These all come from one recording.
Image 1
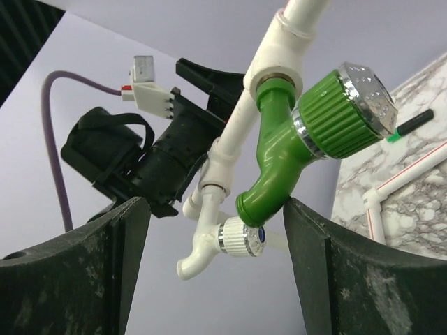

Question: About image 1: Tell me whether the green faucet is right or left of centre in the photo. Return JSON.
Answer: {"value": "right"}

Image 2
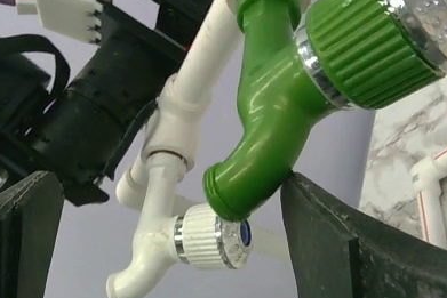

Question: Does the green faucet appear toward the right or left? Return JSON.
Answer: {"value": "right"}

